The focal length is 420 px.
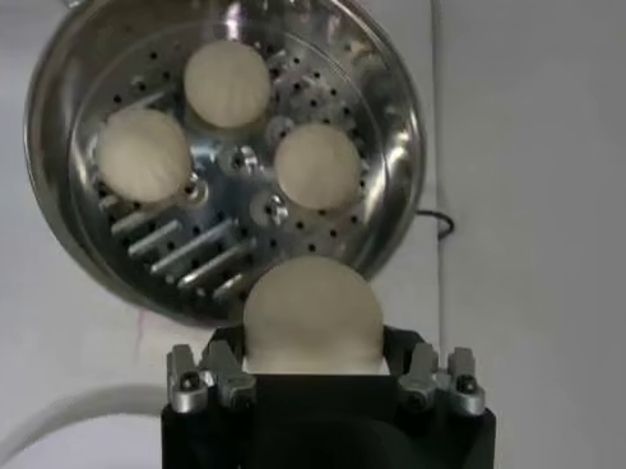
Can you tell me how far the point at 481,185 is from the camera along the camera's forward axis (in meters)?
0.607

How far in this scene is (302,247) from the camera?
0.381m

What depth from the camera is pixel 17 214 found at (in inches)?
18.33

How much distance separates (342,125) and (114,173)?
207mm

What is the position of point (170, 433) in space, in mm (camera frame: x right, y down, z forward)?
(-47, 65, 135)

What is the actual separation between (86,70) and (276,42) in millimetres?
170

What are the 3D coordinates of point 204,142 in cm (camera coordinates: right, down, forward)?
(-9.8, -8.3, 37.8)

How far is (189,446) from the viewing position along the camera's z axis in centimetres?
12.9

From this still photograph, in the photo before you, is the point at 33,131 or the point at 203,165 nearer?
the point at 33,131

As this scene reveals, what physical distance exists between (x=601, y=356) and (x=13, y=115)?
32.27 inches

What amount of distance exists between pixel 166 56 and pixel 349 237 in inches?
9.29

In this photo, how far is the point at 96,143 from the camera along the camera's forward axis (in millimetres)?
348

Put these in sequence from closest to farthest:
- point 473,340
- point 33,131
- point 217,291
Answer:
1. point 33,131
2. point 217,291
3. point 473,340

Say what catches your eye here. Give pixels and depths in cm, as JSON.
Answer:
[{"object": "steamer", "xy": [390, 94], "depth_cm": 35.6}]

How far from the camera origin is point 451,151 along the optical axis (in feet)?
1.998

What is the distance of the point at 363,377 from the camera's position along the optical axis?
0.551ft

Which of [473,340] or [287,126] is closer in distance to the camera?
[287,126]

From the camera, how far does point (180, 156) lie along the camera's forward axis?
13.48 inches
